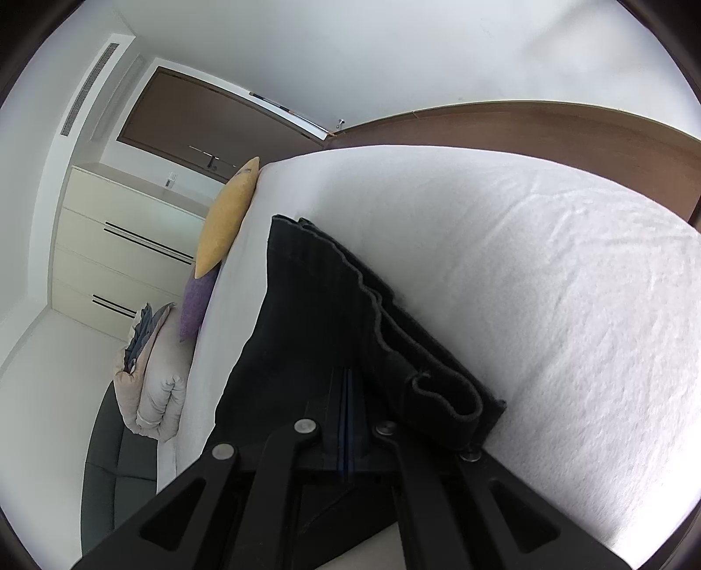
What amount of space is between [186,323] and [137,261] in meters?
1.468

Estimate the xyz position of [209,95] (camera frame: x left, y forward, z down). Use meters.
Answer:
(1.432, 1.816, -2.051)

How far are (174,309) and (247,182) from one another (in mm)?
837

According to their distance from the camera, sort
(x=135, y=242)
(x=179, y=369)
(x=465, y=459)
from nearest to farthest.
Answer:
(x=465, y=459) < (x=179, y=369) < (x=135, y=242)

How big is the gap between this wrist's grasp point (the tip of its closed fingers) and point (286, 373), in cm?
6.1

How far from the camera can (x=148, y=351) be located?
989 mm

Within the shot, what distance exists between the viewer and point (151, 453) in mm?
1163

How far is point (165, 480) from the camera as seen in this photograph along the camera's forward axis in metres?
0.920

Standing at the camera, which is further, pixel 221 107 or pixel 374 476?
pixel 221 107

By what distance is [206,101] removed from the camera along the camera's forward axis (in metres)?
1.843

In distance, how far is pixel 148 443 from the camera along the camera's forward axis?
120.0cm

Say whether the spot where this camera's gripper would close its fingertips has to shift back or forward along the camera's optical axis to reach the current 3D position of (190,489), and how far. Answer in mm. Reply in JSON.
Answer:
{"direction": "back", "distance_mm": 80}

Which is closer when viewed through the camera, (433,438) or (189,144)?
(433,438)

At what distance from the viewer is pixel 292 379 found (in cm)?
16.7

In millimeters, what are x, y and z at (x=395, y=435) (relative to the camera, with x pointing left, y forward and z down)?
(-13, 76, 41)

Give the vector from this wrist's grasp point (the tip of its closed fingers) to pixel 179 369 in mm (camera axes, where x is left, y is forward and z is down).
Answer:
(758, 853, 256)

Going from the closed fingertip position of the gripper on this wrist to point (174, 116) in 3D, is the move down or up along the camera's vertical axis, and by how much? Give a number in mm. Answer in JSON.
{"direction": "up", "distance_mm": 1865}

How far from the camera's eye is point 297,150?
2443 millimetres

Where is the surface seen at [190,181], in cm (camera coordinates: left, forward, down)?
(156.8, 208.9, -116.5)

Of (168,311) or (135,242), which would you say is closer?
(168,311)

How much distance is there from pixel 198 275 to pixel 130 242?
64.41 inches

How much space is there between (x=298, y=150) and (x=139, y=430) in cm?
273.9

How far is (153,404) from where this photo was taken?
0.955m

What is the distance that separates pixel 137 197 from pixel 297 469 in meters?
2.595

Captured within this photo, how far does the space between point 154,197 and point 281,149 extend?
134.2 centimetres

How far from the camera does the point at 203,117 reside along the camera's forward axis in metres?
1.912

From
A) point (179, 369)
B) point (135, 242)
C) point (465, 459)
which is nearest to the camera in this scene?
point (465, 459)
